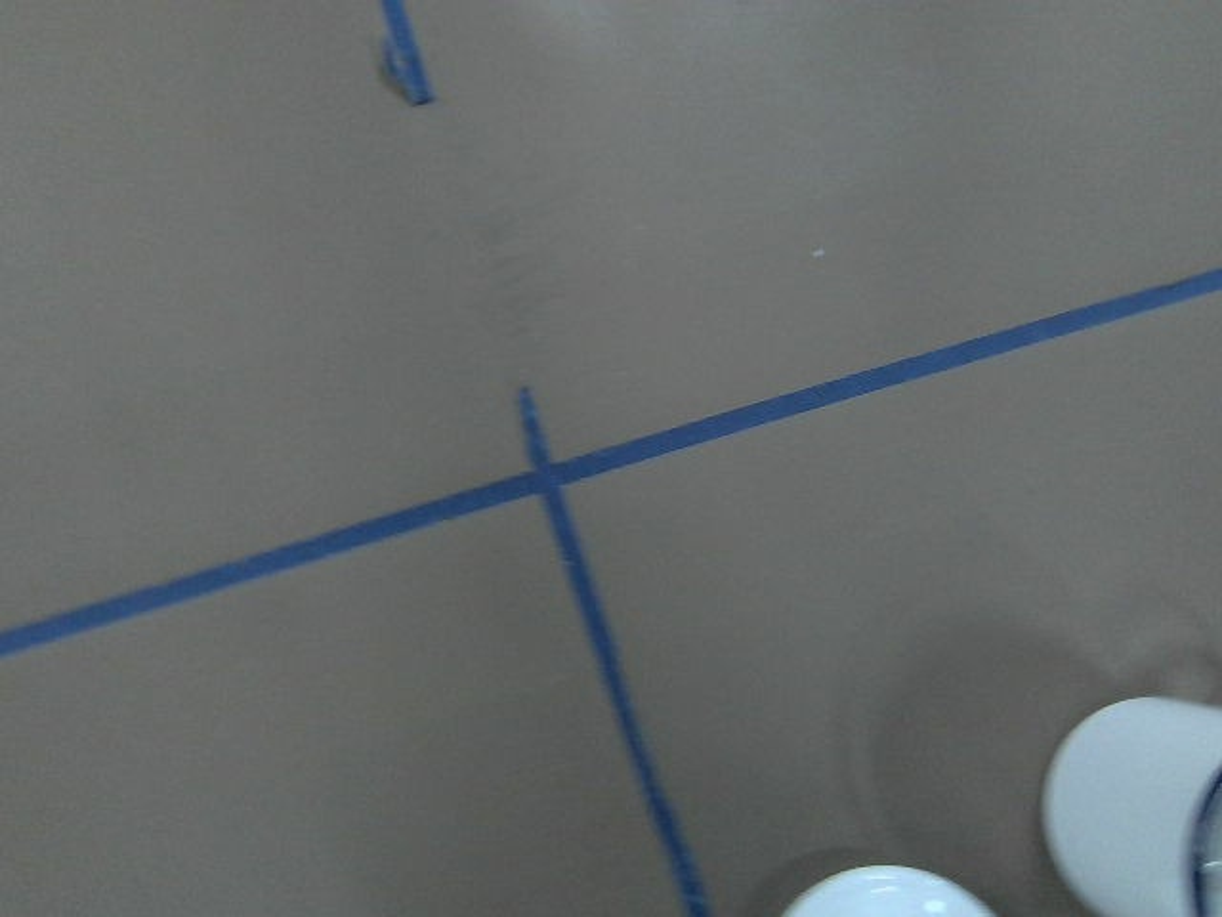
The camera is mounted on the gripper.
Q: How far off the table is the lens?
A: approximately 37.5 cm
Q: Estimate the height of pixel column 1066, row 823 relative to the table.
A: approximately 2.1 cm
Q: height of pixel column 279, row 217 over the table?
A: approximately 0.0 cm
